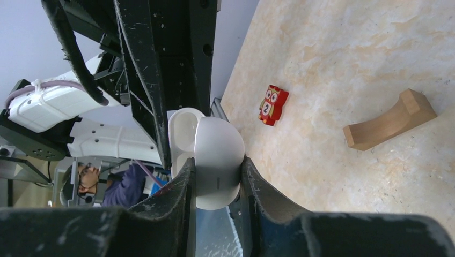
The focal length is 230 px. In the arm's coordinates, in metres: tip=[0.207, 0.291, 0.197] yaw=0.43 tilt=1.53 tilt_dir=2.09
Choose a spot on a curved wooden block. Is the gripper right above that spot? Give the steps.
Curved wooden block: pixel (411, 112)
Going straight down, the gripper lands at: (399, 200)
Error right in the picture: about 0.054 m
Error up in the picture: about 0.058 m
Picture right, in the arm's axes = (cos(yaw), sin(yaw)) = (cos(0.43), sin(0.43)) = (0.909, 0.417)
Picture up, in the arm's axes = (-sin(yaw), cos(yaw)) = (-0.417, 0.909)
Move = error right * picture right + error up * picture up = 0.054 * (0.909, 0.417) + 0.058 * (-0.417, 0.909) = (0.025, 0.075) m
New position = tip + move = (0.207, 0.291) + (0.025, 0.075) = (0.232, 0.366) m
Length of the move = sqrt(0.025^2 + 0.075^2) = 0.079 m
Lined up (within 0.02 m)? 0.079 >= 0.02, so no
